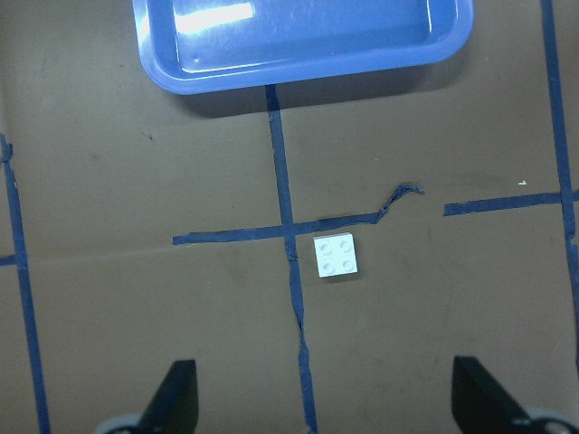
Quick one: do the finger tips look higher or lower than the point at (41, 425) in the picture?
In the picture, the finger tips appear higher than the point at (41, 425).

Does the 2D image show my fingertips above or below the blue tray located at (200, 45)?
In the 2D image, the fingertips are below the blue tray located at (200, 45).

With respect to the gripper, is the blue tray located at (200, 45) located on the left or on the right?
For the blue tray located at (200, 45), it's left.

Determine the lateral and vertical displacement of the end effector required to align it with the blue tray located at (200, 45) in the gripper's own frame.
You'd move 9.2cm left and 18.7cm up.

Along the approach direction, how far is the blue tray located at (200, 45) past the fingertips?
It's 22.0cm.

